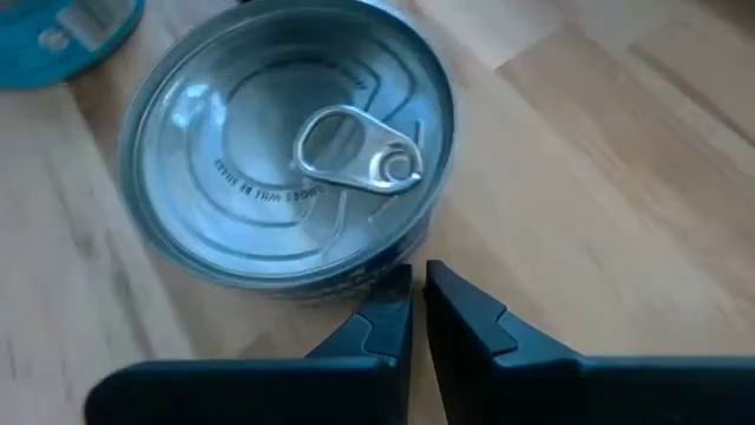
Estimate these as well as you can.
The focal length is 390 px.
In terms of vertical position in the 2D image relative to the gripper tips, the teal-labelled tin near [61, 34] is further up.
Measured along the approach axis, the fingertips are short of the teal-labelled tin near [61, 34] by 53 mm.
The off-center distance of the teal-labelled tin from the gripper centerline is 126 mm left.
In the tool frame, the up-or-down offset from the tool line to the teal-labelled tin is 67 mm up.
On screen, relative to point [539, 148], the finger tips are lower.
